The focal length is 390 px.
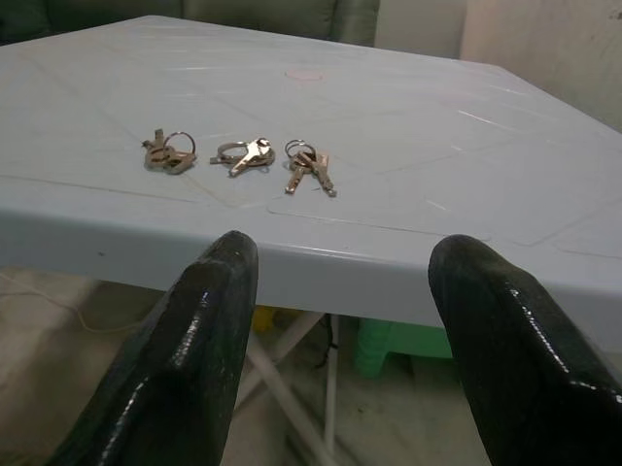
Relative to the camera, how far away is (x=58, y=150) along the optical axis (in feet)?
0.901

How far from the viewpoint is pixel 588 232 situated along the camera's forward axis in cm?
25.7

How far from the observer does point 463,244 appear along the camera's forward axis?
0.092m

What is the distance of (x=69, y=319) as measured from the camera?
1.014 m

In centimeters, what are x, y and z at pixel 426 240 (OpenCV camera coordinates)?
(6.7, 0.7, 22.8)

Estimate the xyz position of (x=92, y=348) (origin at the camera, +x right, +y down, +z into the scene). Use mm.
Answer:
(-529, 290, 950)

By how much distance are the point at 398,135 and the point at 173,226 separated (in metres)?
0.244

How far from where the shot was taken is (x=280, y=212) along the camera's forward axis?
0.781 feet

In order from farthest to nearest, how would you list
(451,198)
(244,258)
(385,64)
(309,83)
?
(385,64), (309,83), (451,198), (244,258)

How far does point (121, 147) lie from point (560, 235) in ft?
1.012

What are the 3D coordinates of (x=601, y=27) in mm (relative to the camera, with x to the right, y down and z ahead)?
(579, -401, 781)

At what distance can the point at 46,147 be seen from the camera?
10.96 inches

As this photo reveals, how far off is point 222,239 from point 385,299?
14.0 centimetres

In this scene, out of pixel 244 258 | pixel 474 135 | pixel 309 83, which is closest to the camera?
pixel 244 258

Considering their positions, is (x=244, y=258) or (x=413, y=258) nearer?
(x=244, y=258)

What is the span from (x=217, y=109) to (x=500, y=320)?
1.188 feet

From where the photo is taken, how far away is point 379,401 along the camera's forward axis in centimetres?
88.7

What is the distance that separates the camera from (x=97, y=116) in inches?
13.26

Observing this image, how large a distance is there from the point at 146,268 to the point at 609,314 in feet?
0.837

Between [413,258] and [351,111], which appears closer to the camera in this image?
[413,258]

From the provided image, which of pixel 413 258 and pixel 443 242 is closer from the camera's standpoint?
pixel 443 242

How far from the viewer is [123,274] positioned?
22.6cm

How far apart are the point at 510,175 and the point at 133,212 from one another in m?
0.289
